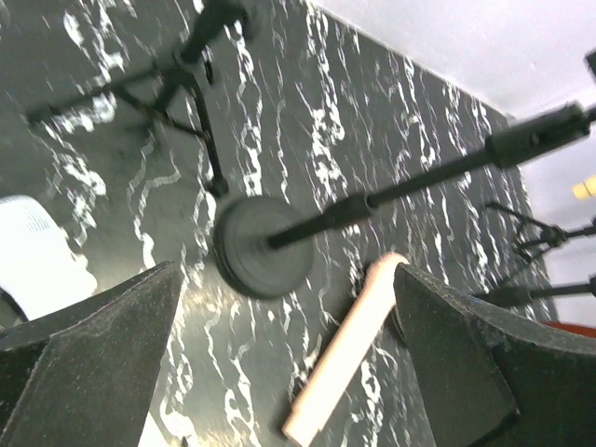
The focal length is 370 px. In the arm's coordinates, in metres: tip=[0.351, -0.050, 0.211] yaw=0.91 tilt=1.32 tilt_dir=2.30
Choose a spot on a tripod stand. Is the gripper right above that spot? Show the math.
Tripod stand: pixel (177, 74)
Spot straight below the gripper: (153, 321)
Gap right in the image ≈ -0.033 m, after correcting for the viewing angle (in raw pixels, the point is right of the landing spot)
Gap up in the image ≈ 0.163 m
Image right, in the arm's axes = (cos(yaw), sin(yaw)) = (cos(0.91), sin(0.91)) = (0.614, 0.790)
Image up, in the arm's axes = (-sin(yaw), cos(yaw)) = (-0.790, 0.614)
Move = gap right × image right + gap up × image up = -0.033 × (0.614, 0.790) + 0.163 × (-0.790, 0.614) = (-0.149, 0.074) m
Target = tip + move = (0.351, -0.050) + (-0.149, 0.074) = (0.202, 0.024) m
Length of the move = √((-0.149)² + 0.074²) = 0.166 m
Lined up (within 0.02 m)? 0.166 ≥ 0.02, so no
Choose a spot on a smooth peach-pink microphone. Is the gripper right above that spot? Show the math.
Smooth peach-pink microphone: pixel (315, 402)
Spot straight below the gripper: (153, 321)
Gap right in the image ≈ 0.148 m
Gap up in the image ≈ -0.063 m
Image right, in the arm's axes = (cos(yaw), sin(yaw)) = (cos(0.91), sin(0.91)) = (0.614, 0.790)
Image up, in the arm's axes = (-sin(yaw), cos(yaw)) = (-0.790, 0.614)
Move = gap right × image right + gap up × image up = 0.148 × (0.614, 0.790) + (-0.063) × (-0.790, 0.614) = (0.141, 0.078) m
Target = tip + move = (0.351, -0.050) + (0.141, 0.078) = (0.492, 0.028) m
Length of the move = √(0.141² + 0.078²) = 0.161 m
Lined up (within 0.02 m)? 0.161 ≥ 0.02, so no
